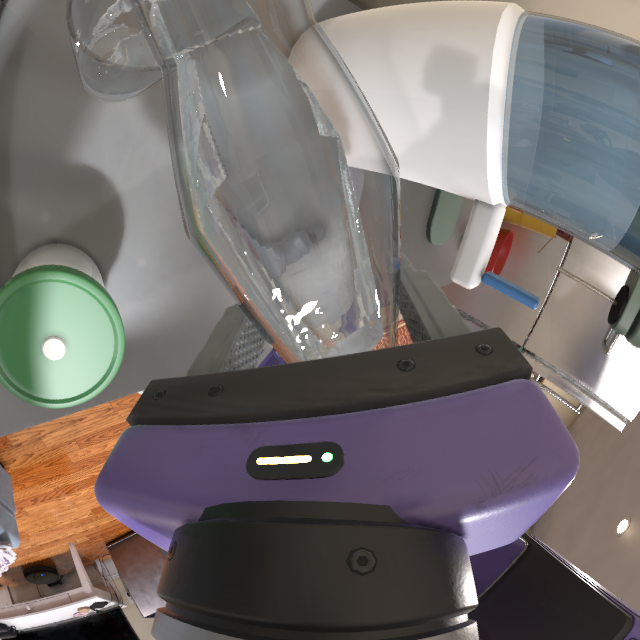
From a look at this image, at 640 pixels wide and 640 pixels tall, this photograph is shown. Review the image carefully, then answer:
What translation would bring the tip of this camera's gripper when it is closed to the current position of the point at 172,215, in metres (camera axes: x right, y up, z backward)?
(-0.124, 0.060, -0.020)

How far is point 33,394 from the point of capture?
4.50 inches

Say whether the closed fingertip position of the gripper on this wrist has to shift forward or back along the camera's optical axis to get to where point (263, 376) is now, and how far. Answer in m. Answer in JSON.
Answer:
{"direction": "back", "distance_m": 0.108}

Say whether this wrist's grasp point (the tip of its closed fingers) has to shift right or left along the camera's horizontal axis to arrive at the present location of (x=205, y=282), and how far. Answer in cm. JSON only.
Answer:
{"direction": "left", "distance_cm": 11.3}

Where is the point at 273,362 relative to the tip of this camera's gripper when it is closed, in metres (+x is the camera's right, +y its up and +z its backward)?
(-0.198, -0.200, -1.009)

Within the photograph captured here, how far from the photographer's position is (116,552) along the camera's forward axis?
1301 millimetres

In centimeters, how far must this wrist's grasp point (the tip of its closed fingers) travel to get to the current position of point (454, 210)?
49.0

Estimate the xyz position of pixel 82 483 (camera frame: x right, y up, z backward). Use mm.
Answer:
(-1290, -888, -1039)

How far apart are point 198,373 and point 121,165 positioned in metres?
0.17

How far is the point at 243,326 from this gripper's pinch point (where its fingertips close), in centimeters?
7.0

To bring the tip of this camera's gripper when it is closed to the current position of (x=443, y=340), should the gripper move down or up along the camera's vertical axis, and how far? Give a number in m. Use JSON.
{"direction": "down", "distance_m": 0.030}

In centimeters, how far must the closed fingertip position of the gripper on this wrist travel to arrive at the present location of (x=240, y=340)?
7.7

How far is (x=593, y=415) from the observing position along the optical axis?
257.1 centimetres

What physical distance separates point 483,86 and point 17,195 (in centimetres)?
28.9

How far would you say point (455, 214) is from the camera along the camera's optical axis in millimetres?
548

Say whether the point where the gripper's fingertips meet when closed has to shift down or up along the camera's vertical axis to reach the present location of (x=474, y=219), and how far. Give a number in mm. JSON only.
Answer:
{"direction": "up", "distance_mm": 50}

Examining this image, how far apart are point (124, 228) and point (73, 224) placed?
4.2cm

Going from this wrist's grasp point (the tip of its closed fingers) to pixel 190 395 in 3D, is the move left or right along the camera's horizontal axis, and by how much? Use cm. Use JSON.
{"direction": "left", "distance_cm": 4.2}

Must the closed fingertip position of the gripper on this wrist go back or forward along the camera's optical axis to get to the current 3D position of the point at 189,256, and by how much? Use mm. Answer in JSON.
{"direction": "forward", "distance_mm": 50}

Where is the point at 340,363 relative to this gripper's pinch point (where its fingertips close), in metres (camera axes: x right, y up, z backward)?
(0.000, -0.035, 0.110)
